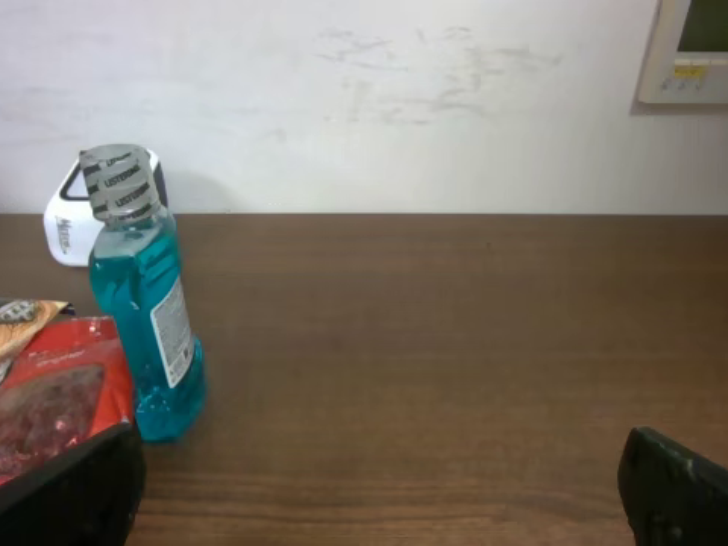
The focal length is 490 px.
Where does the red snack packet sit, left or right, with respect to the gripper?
left
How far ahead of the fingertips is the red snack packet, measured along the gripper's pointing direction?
~158 millimetres
